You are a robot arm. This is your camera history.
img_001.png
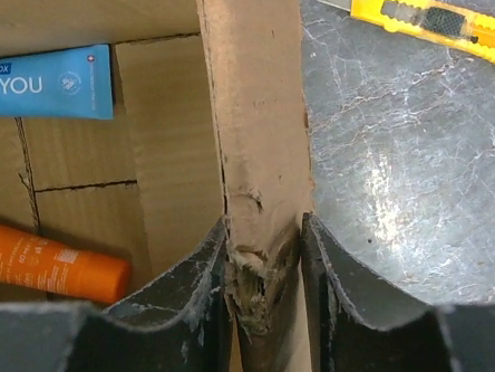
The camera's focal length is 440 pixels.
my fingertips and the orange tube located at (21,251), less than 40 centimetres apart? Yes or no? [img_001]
Yes
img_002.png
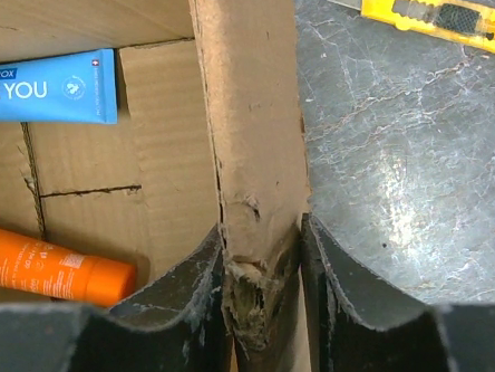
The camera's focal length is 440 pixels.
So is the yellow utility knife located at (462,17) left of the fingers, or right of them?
Right
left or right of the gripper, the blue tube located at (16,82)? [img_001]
Left
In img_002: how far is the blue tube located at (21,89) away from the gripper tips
Approximately 19.8 centimetres
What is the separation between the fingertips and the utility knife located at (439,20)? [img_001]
Approximately 18.2 centimetres
